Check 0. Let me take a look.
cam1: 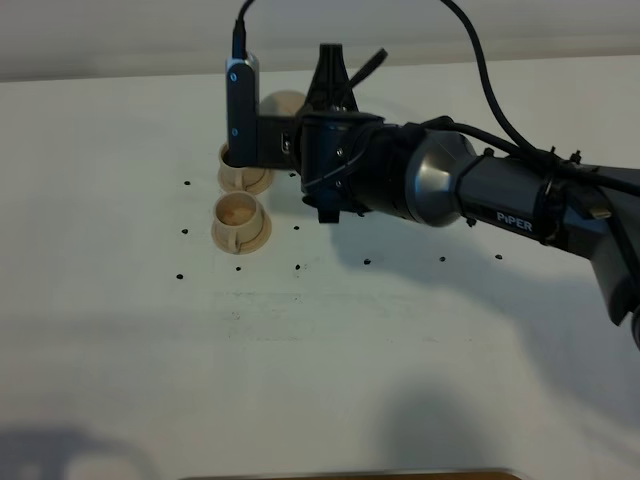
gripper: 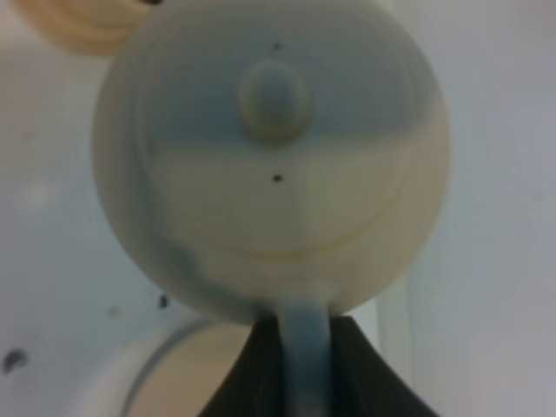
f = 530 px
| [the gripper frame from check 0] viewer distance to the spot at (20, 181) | 20.5 centimeters |
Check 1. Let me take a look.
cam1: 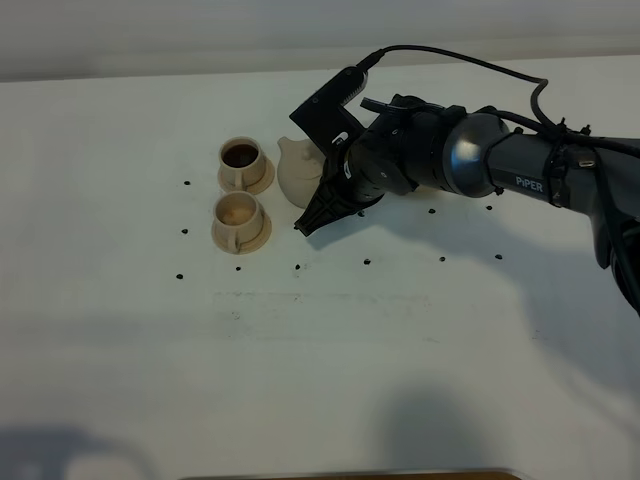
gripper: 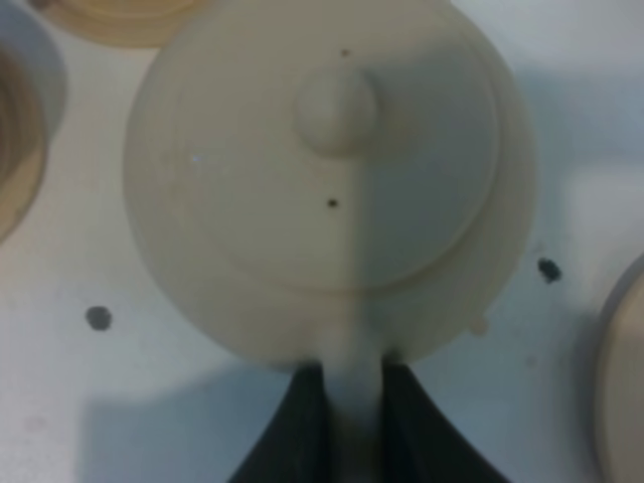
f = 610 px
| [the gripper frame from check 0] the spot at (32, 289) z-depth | 21.3 centimeters |
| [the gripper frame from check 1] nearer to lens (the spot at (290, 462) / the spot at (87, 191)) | the spot at (290, 462) |
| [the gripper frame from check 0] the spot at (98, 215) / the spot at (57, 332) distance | 5.2 centimeters |
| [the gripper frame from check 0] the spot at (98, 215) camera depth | 23.2 centimeters |
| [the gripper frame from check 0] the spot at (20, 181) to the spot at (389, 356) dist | 33.5 centimeters |
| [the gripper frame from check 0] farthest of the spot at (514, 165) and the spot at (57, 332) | the spot at (514, 165) |
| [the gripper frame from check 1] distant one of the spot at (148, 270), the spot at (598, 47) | the spot at (598, 47) |
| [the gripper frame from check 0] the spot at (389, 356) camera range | 44.6 centimeters |
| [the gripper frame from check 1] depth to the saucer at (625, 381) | 17.1 centimeters |
